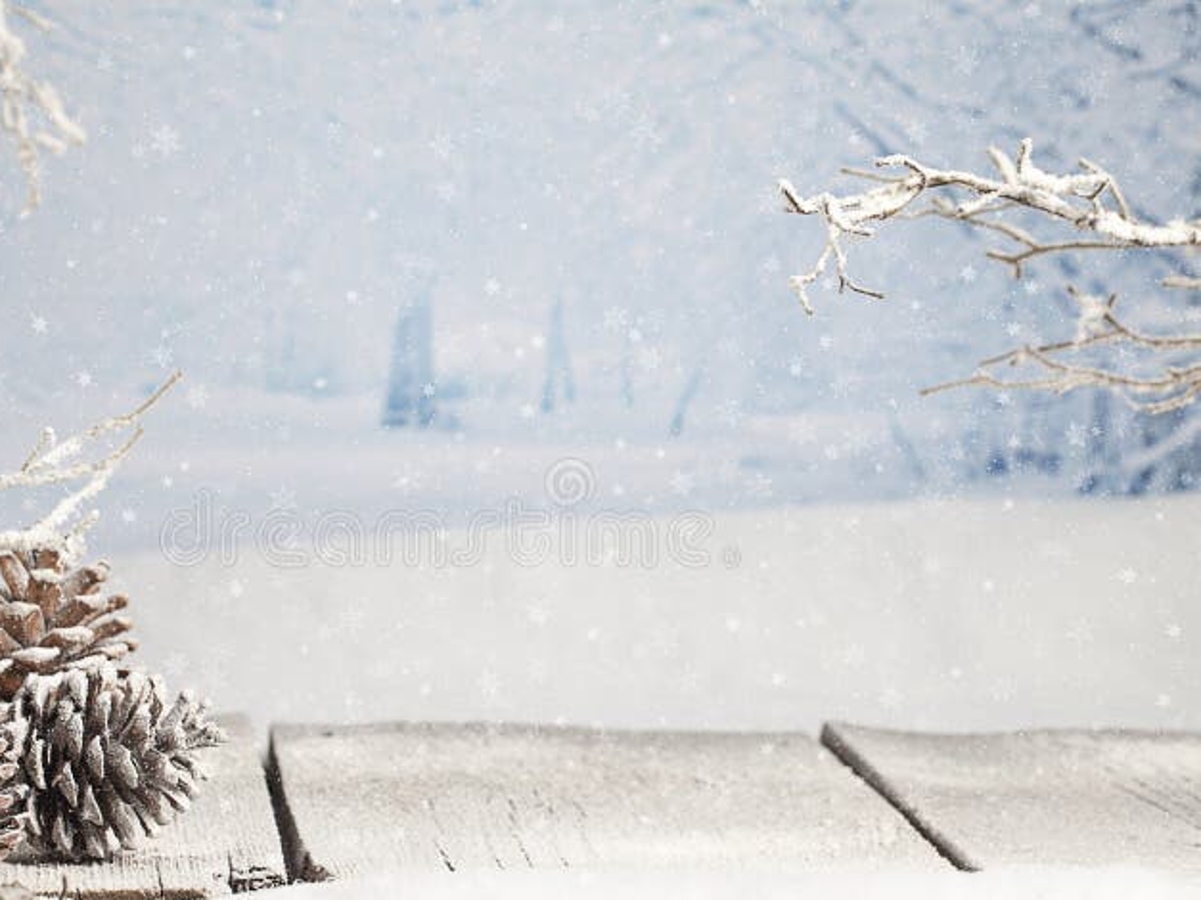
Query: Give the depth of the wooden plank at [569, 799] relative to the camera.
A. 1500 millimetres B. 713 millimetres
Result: B
